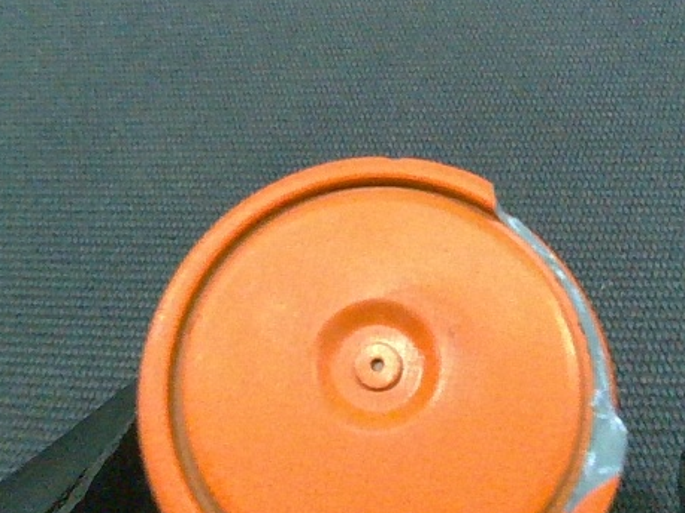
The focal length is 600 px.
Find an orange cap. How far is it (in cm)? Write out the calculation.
Pixel: (376, 389)
Endpoints: (142, 369), (609, 369)
Apparent size = 609 - 142 = 467 px
Physical size ≈ 5.5 cm
Distance from the camera = focal length · physical size / apparent size = 600 · 5.5 / 467 = 7.1 cm
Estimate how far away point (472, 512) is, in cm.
6.4
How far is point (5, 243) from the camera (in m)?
0.148
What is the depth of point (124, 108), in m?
0.165
